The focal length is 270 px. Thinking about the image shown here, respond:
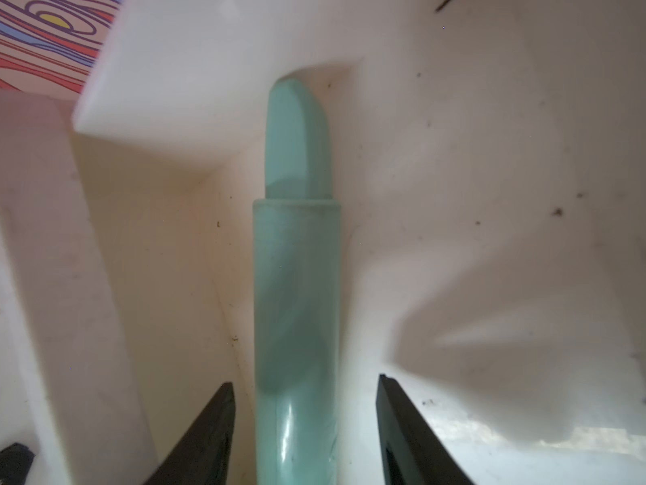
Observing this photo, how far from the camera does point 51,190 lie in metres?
0.073

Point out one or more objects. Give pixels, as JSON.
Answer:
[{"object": "teal microphone", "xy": [294, 273]}]

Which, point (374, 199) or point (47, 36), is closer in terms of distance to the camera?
point (374, 199)

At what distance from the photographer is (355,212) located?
0.107 metres

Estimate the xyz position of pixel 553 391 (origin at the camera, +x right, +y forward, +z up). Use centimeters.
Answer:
(6.9, 8.6, -4.2)

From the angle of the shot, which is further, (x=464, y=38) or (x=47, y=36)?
(x=47, y=36)

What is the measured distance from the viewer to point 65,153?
3.06 inches

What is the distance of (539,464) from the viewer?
90mm

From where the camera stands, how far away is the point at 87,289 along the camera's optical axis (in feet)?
0.247

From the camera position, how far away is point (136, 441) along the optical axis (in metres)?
0.077

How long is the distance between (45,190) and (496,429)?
0.515ft

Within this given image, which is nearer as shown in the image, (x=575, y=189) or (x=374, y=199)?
(x=575, y=189)

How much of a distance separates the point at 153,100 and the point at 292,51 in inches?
1.74

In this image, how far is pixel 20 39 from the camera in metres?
0.363

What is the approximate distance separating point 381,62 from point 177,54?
0.062m

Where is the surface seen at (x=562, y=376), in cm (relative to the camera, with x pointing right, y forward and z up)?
(7.0, 8.5, -3.7)

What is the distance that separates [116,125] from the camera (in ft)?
0.272

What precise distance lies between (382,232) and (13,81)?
66.3 cm
